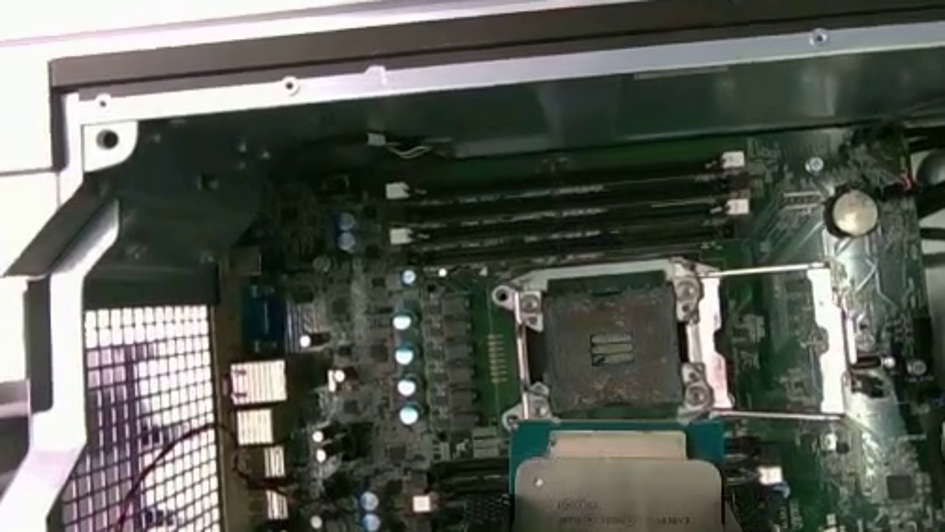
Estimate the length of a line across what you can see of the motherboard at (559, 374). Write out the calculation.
True size ≈ 30.1 cm
Edges: (233, 381), (932, 367)
Apparent size = √((932 - 233)² + (381 - 367)²) = 699 px
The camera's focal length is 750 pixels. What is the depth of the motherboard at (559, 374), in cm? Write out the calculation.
Distance from the camera = focal length · true size / apparent size = 750 · 30.1 / 699 = 32.3 cm
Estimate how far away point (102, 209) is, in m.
0.208
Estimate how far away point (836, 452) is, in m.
0.329
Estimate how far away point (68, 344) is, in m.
0.207
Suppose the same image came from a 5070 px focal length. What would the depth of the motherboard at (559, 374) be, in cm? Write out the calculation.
Distance from the camera = focal length · true size / apparent size = 5070 · 30.1 / 699 = 218.3 cm
